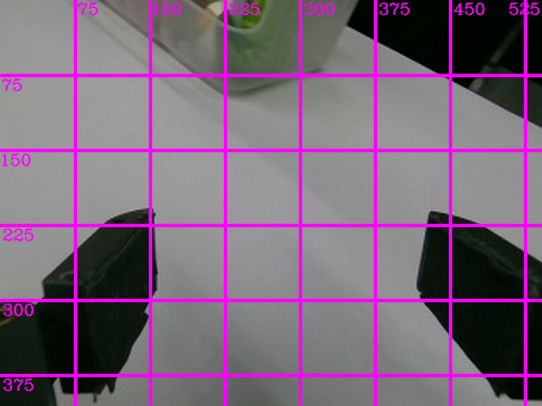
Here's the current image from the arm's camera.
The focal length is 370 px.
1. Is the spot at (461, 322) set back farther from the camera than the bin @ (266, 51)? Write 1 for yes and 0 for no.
0
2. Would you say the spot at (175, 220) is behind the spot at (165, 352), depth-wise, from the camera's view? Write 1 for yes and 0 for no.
1
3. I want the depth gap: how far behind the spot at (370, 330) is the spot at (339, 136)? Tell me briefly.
0.104 meters.
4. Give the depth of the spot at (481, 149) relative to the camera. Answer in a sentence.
Its depth is about 0.306 meters.
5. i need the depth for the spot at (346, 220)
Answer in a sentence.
That's 0.208 meters.
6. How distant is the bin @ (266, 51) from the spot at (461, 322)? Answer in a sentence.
My estimate is 0.217 meters.
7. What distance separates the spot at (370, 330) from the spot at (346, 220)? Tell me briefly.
Somewhere around 0.064 meters.
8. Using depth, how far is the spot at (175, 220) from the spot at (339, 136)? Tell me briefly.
About 0.142 meters apart.
